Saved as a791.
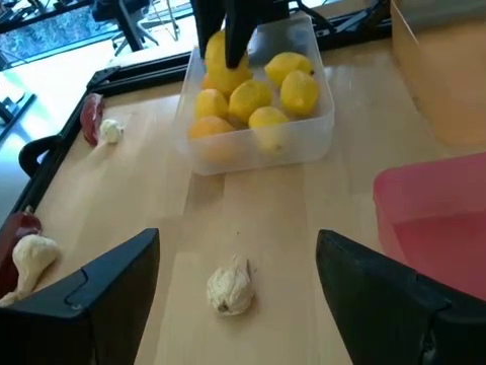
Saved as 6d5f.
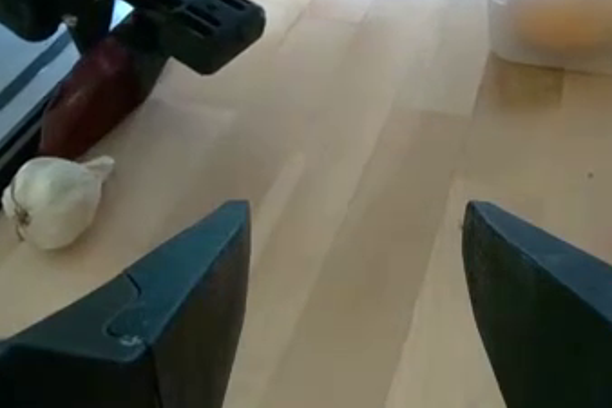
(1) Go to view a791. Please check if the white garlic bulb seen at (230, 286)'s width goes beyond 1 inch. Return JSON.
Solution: {"result": true}
